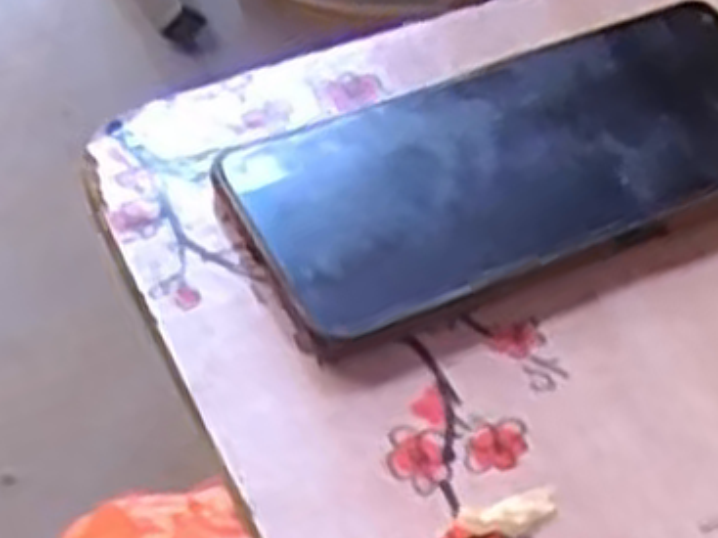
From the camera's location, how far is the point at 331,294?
0.390m

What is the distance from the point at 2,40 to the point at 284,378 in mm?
890

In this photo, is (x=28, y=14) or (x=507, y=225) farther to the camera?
(x=28, y=14)

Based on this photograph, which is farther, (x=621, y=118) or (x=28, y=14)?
(x=28, y=14)

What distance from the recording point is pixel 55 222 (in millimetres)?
1042

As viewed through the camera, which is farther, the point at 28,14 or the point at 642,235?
the point at 28,14

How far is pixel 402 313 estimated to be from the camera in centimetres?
38.8

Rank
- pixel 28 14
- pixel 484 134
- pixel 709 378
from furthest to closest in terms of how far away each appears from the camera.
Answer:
pixel 28 14 → pixel 484 134 → pixel 709 378

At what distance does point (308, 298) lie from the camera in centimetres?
39.1

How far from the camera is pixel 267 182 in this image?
41.8cm

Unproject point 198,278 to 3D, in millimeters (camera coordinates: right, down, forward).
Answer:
(-42, 3, 397)

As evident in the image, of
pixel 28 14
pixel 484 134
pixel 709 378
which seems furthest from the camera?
pixel 28 14

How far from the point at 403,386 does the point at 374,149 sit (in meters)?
0.076

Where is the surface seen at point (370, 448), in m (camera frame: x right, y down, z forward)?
(0.003, 0.044, 0.363)

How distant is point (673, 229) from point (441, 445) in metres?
0.095

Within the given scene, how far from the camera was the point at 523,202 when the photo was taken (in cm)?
40.9

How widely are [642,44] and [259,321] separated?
0.502 feet

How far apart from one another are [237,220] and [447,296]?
0.063 metres

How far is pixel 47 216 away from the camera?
104.8 centimetres

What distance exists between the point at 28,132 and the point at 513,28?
70.7cm

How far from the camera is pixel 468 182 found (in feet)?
1.350

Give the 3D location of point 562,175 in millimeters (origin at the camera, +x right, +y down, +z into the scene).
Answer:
(56, -26, 416)

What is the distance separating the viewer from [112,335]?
1.006 meters
